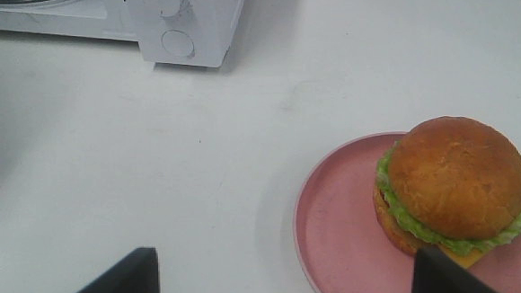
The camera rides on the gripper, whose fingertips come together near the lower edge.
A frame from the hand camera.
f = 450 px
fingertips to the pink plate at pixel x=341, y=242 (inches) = 10.5
